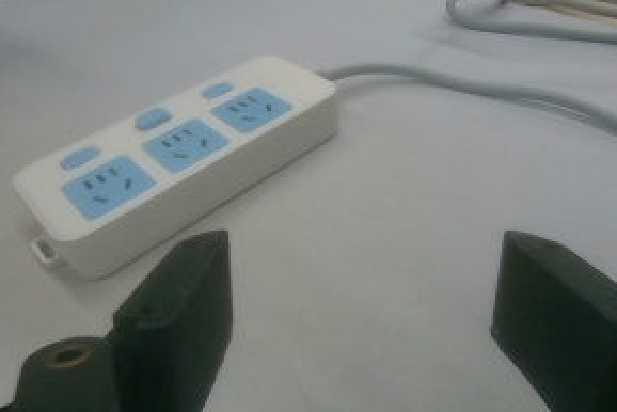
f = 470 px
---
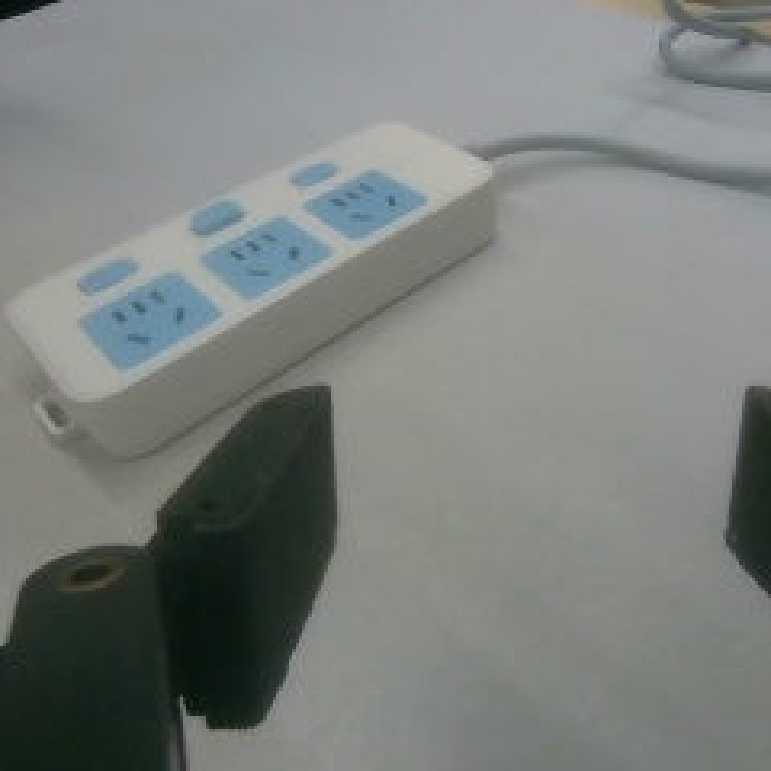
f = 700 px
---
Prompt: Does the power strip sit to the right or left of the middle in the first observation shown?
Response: Left

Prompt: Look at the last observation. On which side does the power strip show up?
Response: Left

